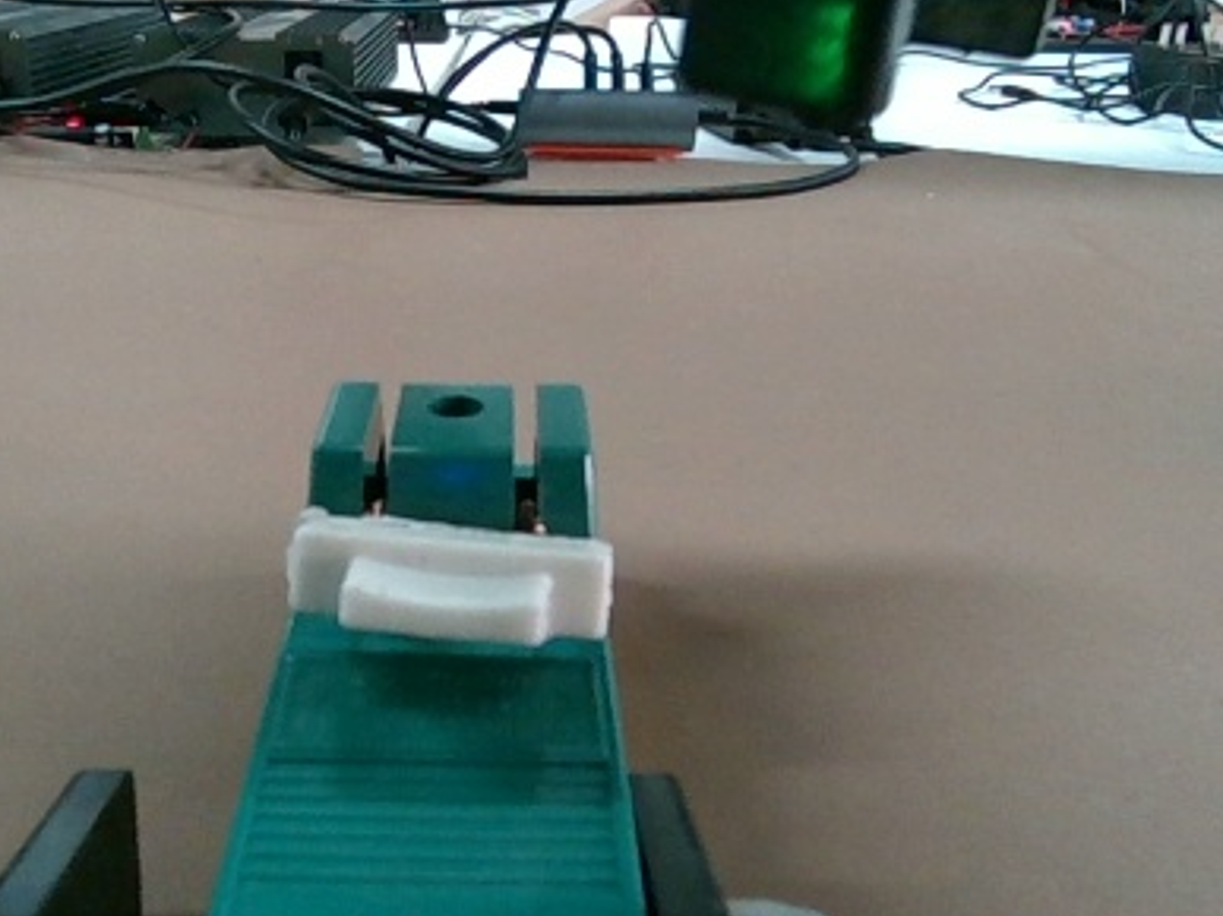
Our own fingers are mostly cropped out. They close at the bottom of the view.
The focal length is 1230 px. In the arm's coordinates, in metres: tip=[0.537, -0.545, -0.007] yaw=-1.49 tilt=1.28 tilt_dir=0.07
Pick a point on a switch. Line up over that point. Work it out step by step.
Switch: at (431, 753)
Spot straight below the gripper: (396, 882)
Error right in the image ≈ 0.006 m
Error up in the image ≈ -0.014 m (measured in the arm's xy plane; from this camera angle, the point appears above the landing spot)
Image right, in the arm's axes = (cos(yaw), sin(yaw)) = (cos(-1.49), sin(-1.49)) = (0.081, -0.997)
Image up, in the arm's axes = (-sin(yaw), cos(yaw)) = (0.997, 0.081)
Move = error right × image right + error up × image up = 0.006 × (0.081, -0.997) + (-0.014) × (0.997, 0.081) = (-0.013, -0.007) m
New position = tip + move = (0.537, -0.545) + (-0.013, -0.007) = (0.524, -0.552) m
Length of the move = √((-0.013)² + (-0.007)²) = 0.015 m
Lined up already (within 0.02 m)? 0.015 < 0.02, so yes
